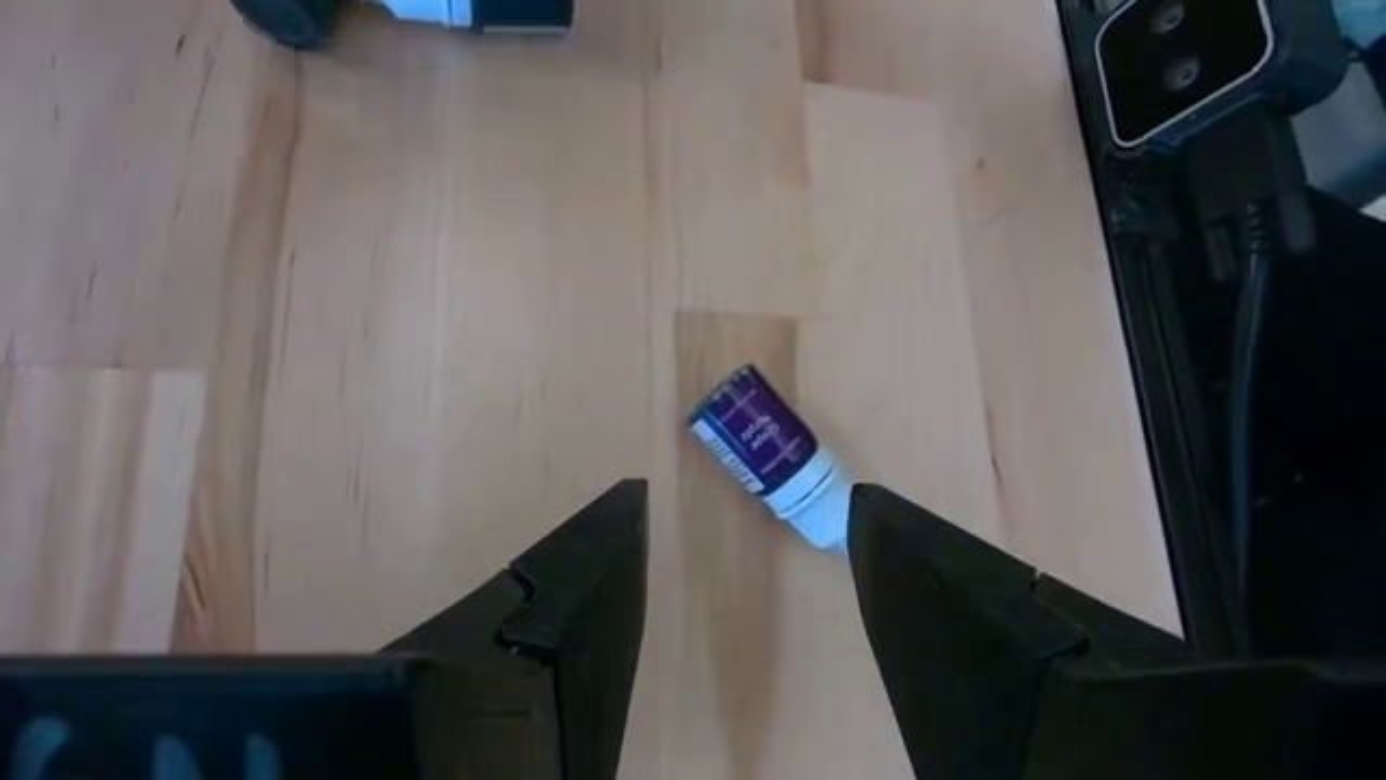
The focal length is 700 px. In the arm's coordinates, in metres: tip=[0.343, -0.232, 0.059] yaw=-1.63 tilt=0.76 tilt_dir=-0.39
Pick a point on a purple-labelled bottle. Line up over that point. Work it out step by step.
Purple-labelled bottle: at (763, 445)
Going straight down, the gripper lands at: (684, 557)
Error right in the image ≈ 0.011 m
Error up in the image ≈ 0.021 m
Image right, in the arm's axes = (cos(yaw), sin(yaw)) = (cos(-1.63), sin(-1.63)) = (-0.059, -0.998)
Image up, in the arm's axes = (-sin(yaw), cos(yaw)) = (0.998, -0.059)
Move = error right × image right + error up × image up = 0.011 × (-0.059, -0.998) + 0.021 × (0.998, -0.059) = (0.020, -0.012) m
Target = tip + move = (0.343, -0.232) + (0.020, -0.012) = (0.363, -0.244) m
Distance to move = √(0.020² + (-0.012)²) = 0.023 m
Lined up before the move (within 0.02 m)? 0.023 ≥ 0.02, so no
